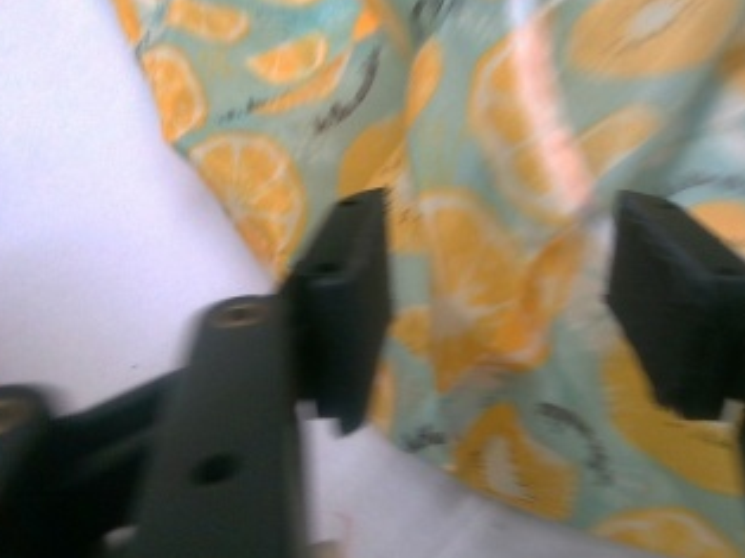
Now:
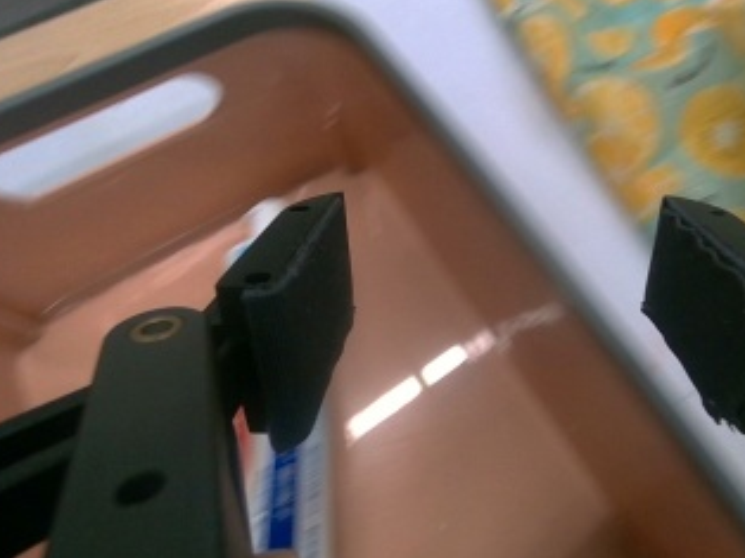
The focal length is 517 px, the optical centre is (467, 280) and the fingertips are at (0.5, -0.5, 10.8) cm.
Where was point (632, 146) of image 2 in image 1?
[267, 233]
